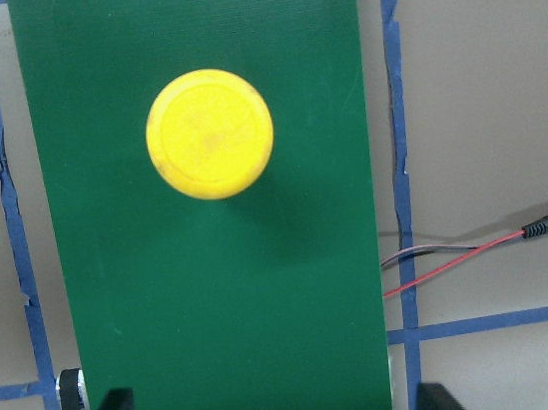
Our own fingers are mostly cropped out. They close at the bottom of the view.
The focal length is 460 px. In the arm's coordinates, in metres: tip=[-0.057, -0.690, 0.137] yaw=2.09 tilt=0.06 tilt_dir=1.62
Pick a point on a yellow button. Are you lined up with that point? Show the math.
Yellow button: at (210, 125)
Spot straight below the gripper: (256, 336)
Error right in the image: about -0.020 m
Error up in the image: about 0.094 m
Image right, in the arm's axes = (cos(yaw), sin(yaw)) = (cos(2.09), sin(2.09)) = (-0.496, 0.868)
Image up, in the arm's axes = (-sin(yaw), cos(yaw)) = (-0.868, -0.496)
Move = error right * image right + error up * image up = -0.020 * (-0.496, 0.868) + 0.094 * (-0.868, -0.496) = (-0.072, -0.064) m
Target = tip + move = (-0.057, -0.690) + (-0.072, -0.064) = (-0.129, -0.754) m
Length of the move = sqrt((-0.072)^2 + (-0.064)^2) = 0.096 m
Lined up (within 0.02 m)? 0.096 >= 0.02, so no
